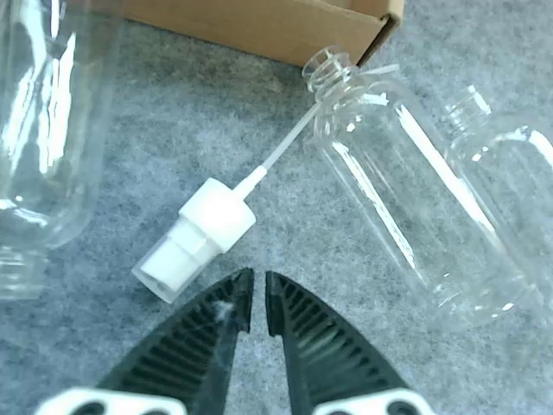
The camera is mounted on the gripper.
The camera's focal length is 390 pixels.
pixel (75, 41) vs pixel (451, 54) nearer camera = Pixel (75, 41).
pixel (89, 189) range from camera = 135mm.
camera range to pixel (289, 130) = 158mm.
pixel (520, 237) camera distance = 173mm.
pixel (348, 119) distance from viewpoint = 166mm.
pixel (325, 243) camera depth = 151mm.
